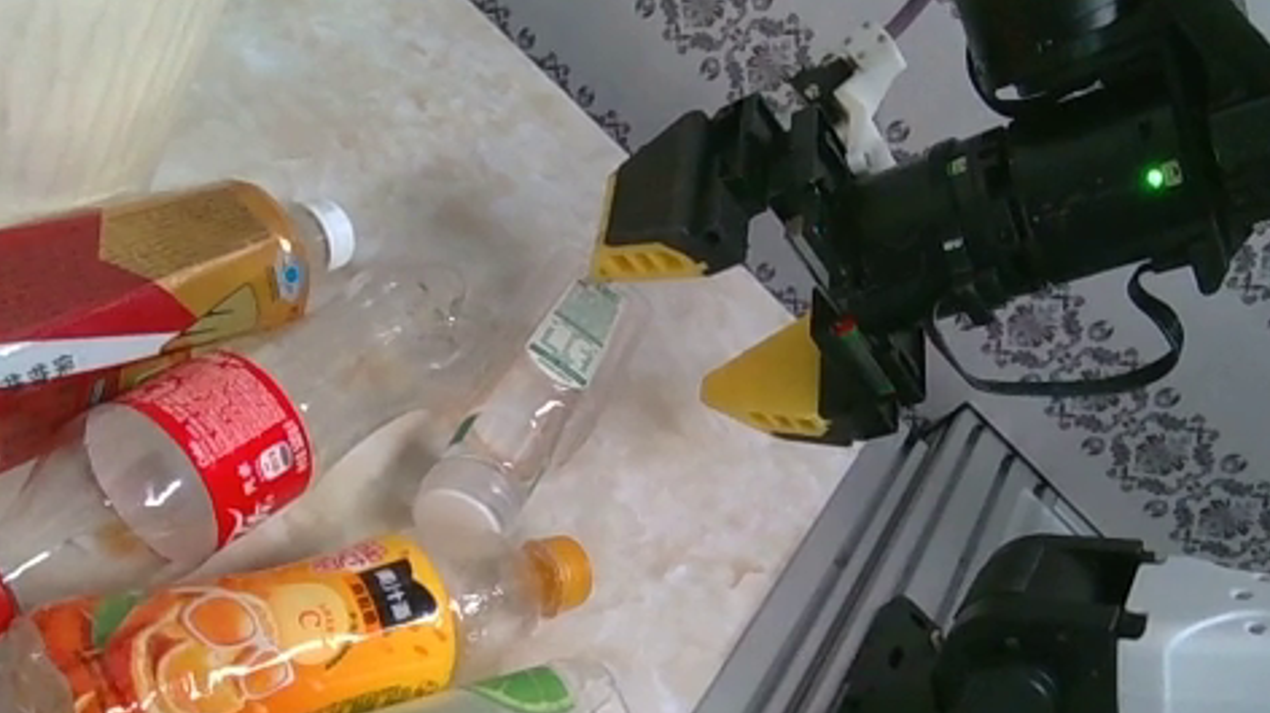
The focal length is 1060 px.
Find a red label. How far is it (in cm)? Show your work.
Location: (232, 418)
Edge pixels: (178, 366), (280, 508)
Apparent span = √((280 - 178)² + (508 - 366)²) = 175 px
Actual span ≈ 5.8 cm
Distance = focal length × actual span / apparent span = 1060 × 5.8 / 175 = 35.1 cm
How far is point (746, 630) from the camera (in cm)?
51.2
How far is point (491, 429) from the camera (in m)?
0.434
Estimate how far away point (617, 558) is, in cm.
49.3
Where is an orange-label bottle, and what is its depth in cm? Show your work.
Location: (189, 679)
Edge pixels: (74, 709), (455, 629)
Apparent span = √((455 - 74)² + (709 - 629)²) = 389 px
Actual span ≈ 11.9 cm
Distance = focal length × actual span / apparent span = 1060 × 11.9 / 389 = 32.4 cm
